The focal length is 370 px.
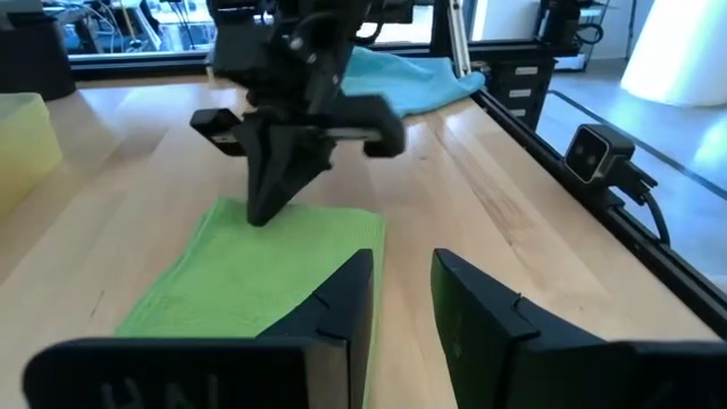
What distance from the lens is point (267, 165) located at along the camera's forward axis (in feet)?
0.968

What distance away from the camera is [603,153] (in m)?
0.332

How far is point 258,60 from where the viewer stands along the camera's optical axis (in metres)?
0.252

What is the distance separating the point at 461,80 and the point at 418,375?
48.3 centimetres

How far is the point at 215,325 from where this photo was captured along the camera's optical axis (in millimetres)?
232

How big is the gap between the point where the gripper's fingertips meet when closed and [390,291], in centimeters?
15.3

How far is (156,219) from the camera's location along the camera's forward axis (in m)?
0.321

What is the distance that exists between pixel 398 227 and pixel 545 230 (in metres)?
0.126

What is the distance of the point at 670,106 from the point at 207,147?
3.396m

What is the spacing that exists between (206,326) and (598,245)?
30.0cm

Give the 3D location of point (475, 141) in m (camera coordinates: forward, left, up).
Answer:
(0.443, -0.131, 0.081)

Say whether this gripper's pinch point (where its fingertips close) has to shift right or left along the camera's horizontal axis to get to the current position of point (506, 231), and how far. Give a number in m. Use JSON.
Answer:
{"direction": "right", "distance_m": 0.107}

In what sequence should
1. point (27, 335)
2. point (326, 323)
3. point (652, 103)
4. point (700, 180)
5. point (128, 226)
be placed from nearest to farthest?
point (326, 323)
point (27, 335)
point (128, 226)
point (700, 180)
point (652, 103)

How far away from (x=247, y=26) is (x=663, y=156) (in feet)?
8.401

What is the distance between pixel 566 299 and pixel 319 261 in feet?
0.579

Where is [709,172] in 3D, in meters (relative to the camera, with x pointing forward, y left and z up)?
(1.965, -1.853, 0.195)

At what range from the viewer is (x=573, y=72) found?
130.09 inches

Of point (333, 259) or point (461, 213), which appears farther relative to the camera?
point (461, 213)

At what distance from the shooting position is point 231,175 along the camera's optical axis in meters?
0.379

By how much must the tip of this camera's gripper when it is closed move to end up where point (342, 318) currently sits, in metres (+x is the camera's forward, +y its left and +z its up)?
(-0.042, 0.015, -0.001)

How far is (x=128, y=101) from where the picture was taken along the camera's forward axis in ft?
1.796

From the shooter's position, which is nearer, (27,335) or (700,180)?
(27,335)

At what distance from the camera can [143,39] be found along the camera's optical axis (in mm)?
2423

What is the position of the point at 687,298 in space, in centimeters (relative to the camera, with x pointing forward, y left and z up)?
(25.4, -22.5, -6.3)

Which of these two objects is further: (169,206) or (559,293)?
(169,206)

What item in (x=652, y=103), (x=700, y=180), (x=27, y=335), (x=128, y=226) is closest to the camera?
(x=27, y=335)

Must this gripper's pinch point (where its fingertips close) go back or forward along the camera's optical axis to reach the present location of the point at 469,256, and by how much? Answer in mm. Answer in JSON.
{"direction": "forward", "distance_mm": 175}
